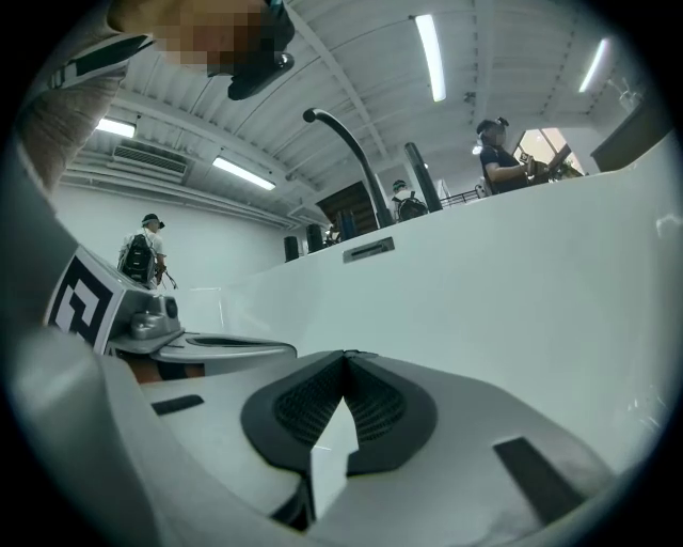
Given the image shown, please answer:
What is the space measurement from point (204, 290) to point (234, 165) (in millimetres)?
2227

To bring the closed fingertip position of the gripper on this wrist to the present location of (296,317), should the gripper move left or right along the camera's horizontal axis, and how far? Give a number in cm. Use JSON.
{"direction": "left", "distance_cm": 11.3}

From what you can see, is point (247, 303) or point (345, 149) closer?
point (247, 303)

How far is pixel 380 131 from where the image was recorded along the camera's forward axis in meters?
2.133

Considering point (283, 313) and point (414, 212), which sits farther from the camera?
point (414, 212)

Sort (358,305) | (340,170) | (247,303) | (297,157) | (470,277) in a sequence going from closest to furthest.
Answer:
(470,277), (358,305), (247,303), (297,157), (340,170)

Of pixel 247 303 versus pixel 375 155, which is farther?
pixel 375 155

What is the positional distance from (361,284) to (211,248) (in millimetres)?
3387

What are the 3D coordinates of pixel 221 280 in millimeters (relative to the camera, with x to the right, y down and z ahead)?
(-2285, 227, 2614)

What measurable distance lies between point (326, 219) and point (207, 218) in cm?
296.1

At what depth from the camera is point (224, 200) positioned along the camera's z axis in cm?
248.3

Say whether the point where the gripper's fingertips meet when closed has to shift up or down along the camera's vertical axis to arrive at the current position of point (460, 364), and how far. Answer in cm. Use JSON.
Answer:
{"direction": "down", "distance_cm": 10.7}

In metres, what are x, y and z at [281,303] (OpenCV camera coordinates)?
(-0.173, 0.100, 0.431)

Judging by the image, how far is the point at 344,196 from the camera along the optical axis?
11.683 ft

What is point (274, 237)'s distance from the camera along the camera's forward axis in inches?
154.82

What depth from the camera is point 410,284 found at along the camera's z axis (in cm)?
26.5

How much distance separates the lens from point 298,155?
2356mm

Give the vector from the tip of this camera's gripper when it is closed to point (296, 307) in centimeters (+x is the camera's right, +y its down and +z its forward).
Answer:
(-11.3, 4.7, 29.3)

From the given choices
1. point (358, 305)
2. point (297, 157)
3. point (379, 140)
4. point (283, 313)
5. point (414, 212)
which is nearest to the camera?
point (358, 305)

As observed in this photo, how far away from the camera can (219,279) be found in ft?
8.467

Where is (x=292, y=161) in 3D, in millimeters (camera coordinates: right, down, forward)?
(-878, -1881, 2475)

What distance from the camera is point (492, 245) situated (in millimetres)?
199

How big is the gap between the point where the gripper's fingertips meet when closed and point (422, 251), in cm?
22.4

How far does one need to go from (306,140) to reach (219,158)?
1318 mm

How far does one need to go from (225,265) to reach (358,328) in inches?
132.39

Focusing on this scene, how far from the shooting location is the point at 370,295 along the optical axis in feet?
0.985

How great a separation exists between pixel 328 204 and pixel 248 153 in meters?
2.142
